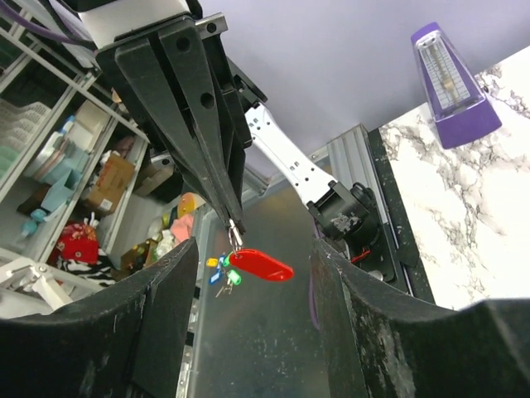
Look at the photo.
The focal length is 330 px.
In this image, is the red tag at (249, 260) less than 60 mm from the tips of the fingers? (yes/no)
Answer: Yes.
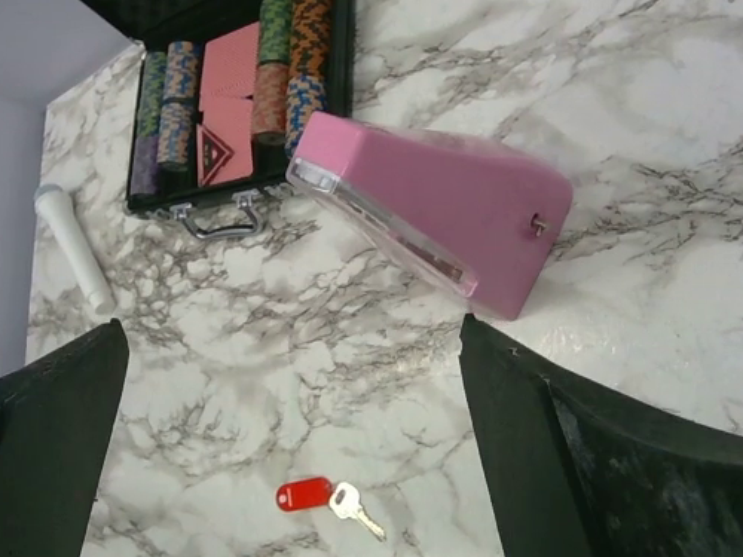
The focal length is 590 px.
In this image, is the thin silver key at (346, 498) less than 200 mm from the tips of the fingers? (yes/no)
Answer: No.
